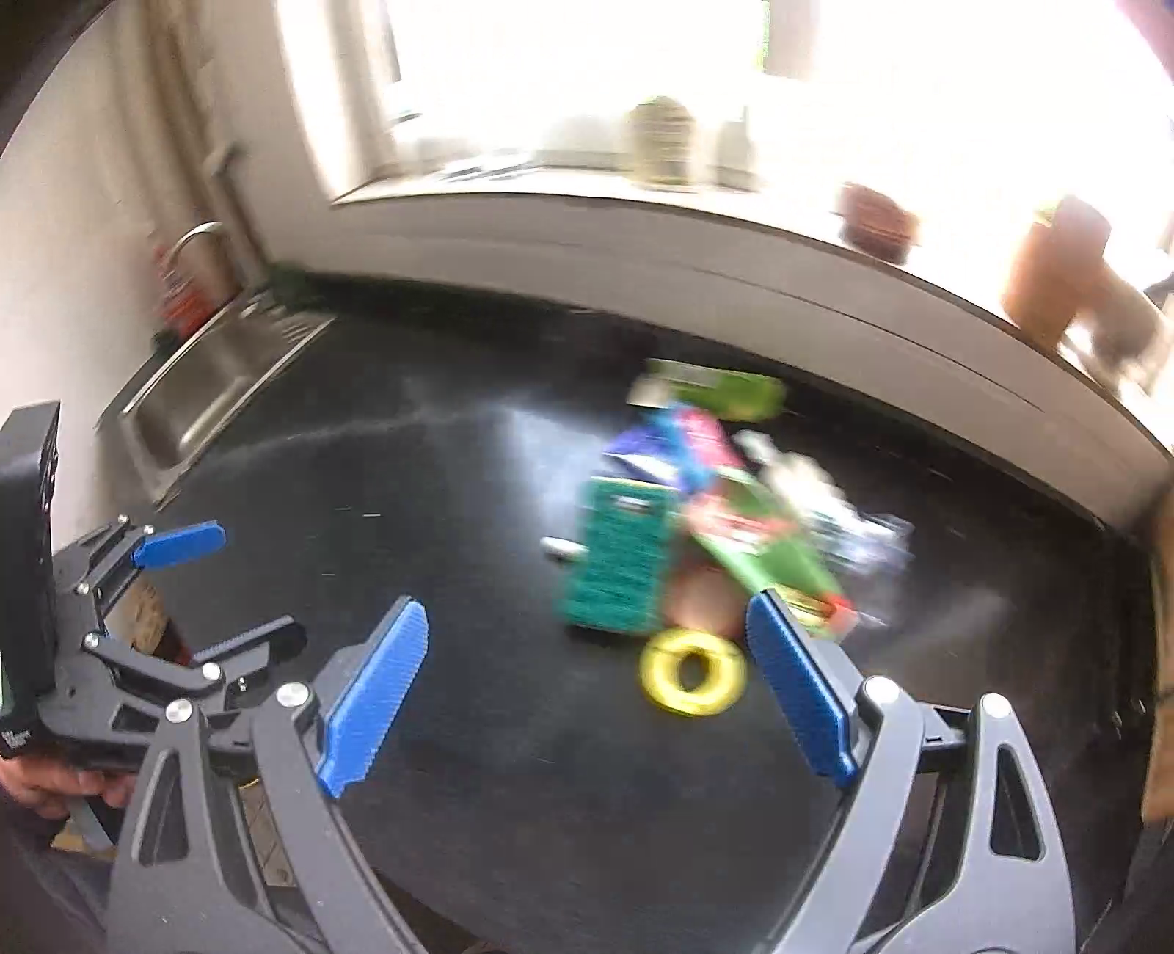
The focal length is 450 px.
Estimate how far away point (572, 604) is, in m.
0.276
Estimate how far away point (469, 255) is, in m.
0.462
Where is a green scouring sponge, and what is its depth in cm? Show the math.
Pixel: (624, 561)
Edge pixels: (606, 632), (636, 480)
Span in pixels = √((636 - 606)² + (632 - 480)²) = 155 px
True span ≈ 9.8 cm
Distance from the camera = focal length × true span / span in pixels = 450 × 9.8 / 155 = 28.5 cm
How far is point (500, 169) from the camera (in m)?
0.391
